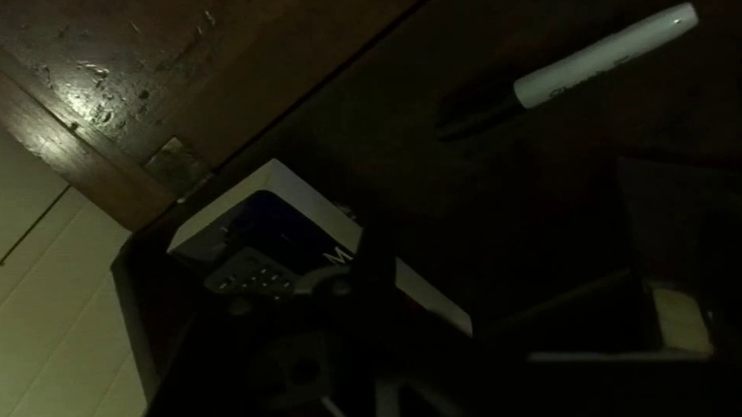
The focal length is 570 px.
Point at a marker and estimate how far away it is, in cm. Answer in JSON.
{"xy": [661, 27], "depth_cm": 25.7}
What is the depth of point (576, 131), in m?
0.31
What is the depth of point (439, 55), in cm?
29.2
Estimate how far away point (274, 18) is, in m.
0.29
